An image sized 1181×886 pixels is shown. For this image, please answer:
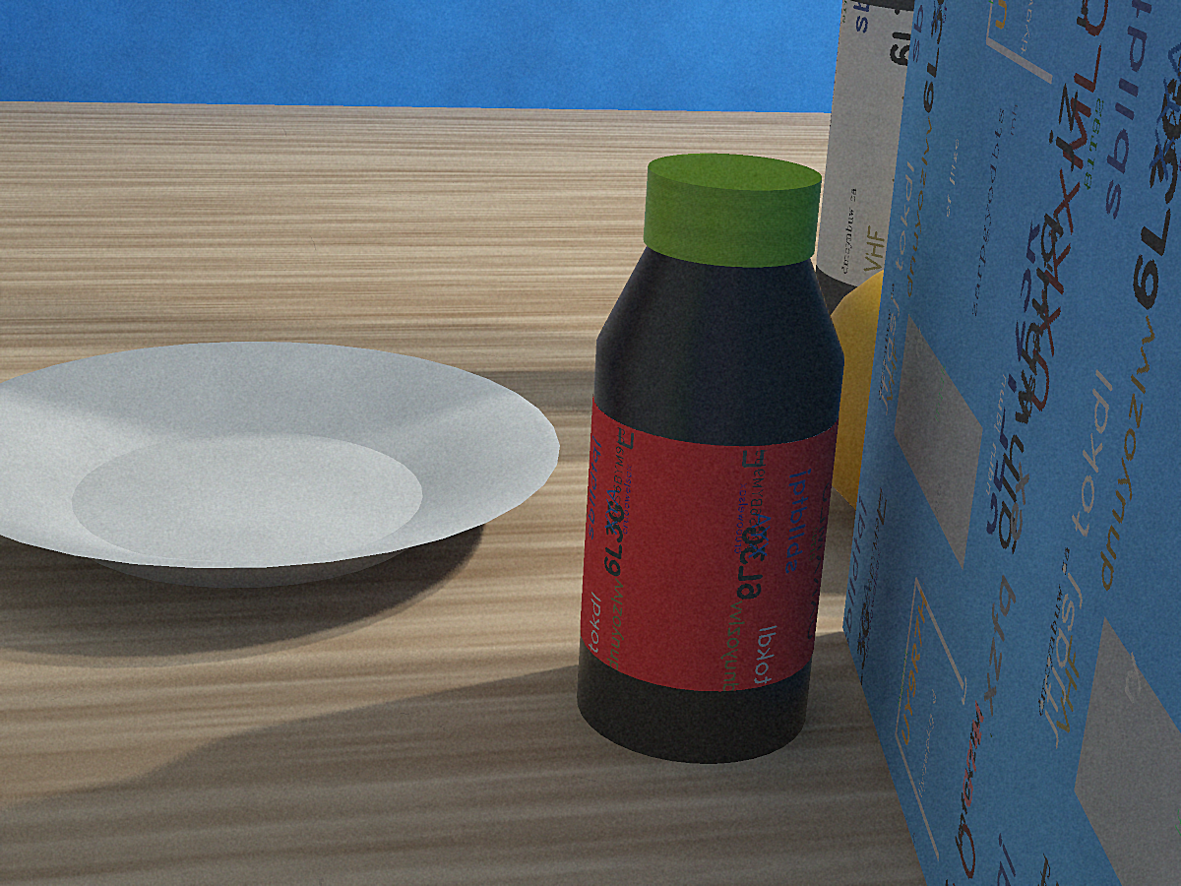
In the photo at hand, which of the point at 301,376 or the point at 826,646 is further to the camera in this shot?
the point at 301,376

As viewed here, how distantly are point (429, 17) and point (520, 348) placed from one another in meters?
0.42

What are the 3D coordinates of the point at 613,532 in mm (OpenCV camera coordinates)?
(4, 16, 306)

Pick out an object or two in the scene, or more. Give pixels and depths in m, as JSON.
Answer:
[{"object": "plate", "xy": [260, 459], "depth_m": 0.429}]

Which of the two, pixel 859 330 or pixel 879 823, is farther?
pixel 859 330

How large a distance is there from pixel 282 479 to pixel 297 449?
2.1cm

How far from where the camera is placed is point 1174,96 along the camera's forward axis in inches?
7.23

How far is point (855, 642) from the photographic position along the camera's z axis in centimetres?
35.0

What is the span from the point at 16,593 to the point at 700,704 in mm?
151

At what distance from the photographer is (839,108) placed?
472mm

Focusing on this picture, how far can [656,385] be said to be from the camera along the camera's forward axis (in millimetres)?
291

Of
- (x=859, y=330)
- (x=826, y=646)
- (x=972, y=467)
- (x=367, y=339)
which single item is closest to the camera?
(x=972, y=467)

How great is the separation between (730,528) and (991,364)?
0.06 meters

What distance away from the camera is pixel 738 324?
288 mm

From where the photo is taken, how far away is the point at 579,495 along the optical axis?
0.43 meters

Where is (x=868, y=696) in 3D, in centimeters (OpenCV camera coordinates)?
(5.4, 4.9, 33.4)

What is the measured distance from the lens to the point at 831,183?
1.572 ft

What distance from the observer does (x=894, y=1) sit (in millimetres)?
446
